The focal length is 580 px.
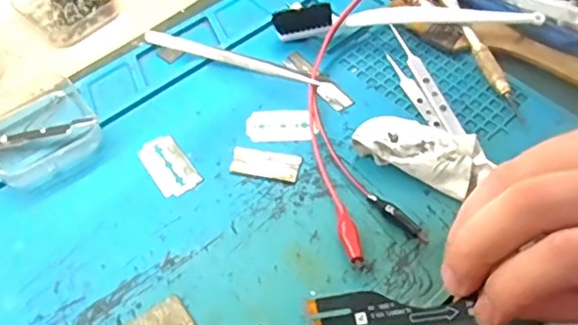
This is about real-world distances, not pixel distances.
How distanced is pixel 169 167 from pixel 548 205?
19.9 centimetres

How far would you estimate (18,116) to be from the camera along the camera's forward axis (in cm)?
34.7

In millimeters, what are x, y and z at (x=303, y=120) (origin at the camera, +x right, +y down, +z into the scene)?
(9, -25, 353)

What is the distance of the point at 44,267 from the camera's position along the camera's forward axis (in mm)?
293

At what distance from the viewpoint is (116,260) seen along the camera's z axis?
29.7 centimetres

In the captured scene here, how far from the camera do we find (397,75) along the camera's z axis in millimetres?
376

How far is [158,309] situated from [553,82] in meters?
0.273

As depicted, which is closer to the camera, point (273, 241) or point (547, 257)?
point (547, 257)

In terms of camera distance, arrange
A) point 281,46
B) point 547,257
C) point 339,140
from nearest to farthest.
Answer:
point 547,257
point 339,140
point 281,46

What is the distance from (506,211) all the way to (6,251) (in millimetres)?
243

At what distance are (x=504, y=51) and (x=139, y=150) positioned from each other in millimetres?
239

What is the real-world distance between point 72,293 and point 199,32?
19.6 centimetres

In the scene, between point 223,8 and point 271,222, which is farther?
point 223,8

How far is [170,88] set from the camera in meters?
0.368

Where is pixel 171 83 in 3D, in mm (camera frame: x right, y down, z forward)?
(-75, -50, 370)

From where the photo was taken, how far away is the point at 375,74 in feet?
1.243

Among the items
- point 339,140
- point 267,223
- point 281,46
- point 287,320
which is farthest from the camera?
point 281,46

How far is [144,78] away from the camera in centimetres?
37.1

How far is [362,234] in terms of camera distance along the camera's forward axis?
30.7 centimetres

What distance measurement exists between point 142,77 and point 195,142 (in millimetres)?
64

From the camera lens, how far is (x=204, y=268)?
0.971 ft

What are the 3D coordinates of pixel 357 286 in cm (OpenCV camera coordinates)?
(3.3, 6.0, 28.9)

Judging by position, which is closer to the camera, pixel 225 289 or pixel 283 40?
pixel 225 289
